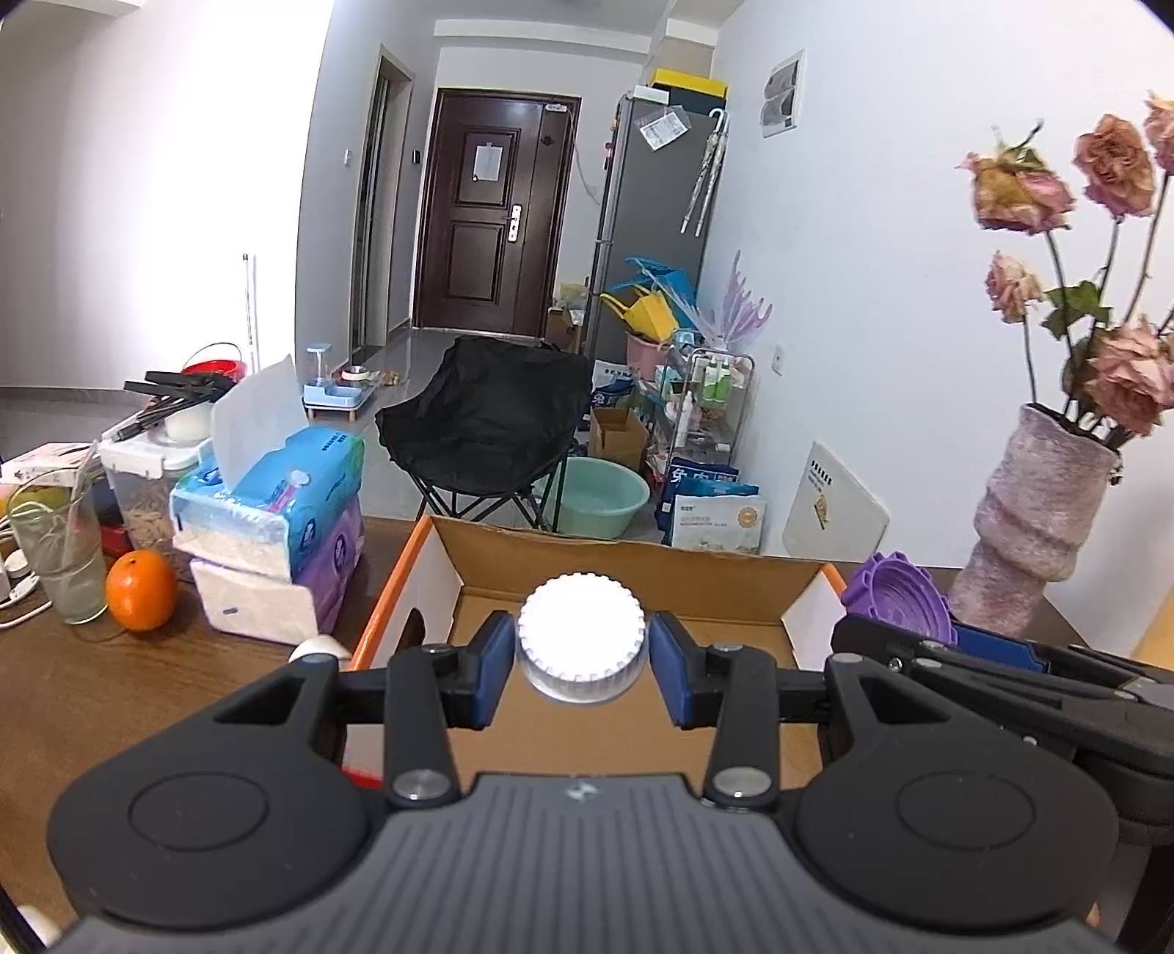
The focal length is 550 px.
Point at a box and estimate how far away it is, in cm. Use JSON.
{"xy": [617, 432], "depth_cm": 216.1}
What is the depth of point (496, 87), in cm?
346.7
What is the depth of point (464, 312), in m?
4.394
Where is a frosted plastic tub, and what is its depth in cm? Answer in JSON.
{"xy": [605, 494], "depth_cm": 197.7}
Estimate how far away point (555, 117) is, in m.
3.651
